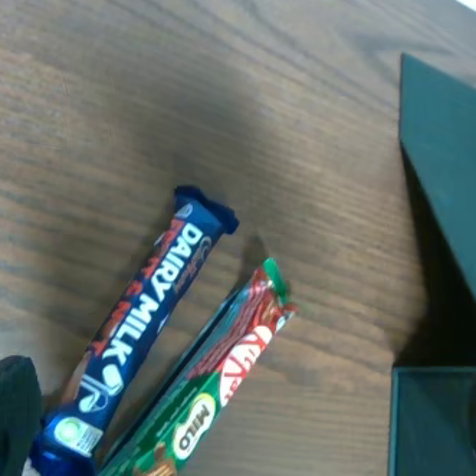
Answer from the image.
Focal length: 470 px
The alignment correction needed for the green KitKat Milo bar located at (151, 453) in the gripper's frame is 1.6 in left and 4.1 in down.
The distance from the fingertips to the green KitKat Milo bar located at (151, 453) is 5.0 in.
